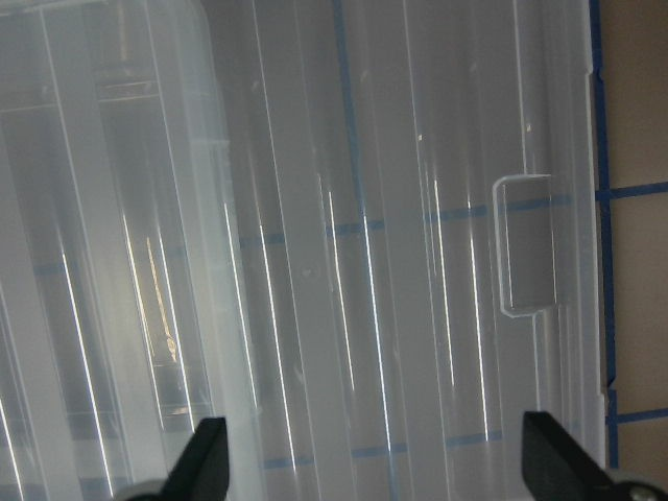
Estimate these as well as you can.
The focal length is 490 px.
How far away from the viewer does the spot at (562, 464) sit, in metres? Tell me briefly.

I'd say 0.119 m.

How far away from the viewer does the spot at (314, 85) sit, in metres? Tell me briefly.

I'd say 0.456 m.

How far away from the viewer does the spot at (615, 88) sit, in metres? Tell me briefly.

I'd say 0.459 m.

How far away from the viewer does the spot at (547, 480) sit, in metres? Tell me briefly.

I'd say 0.129 m.

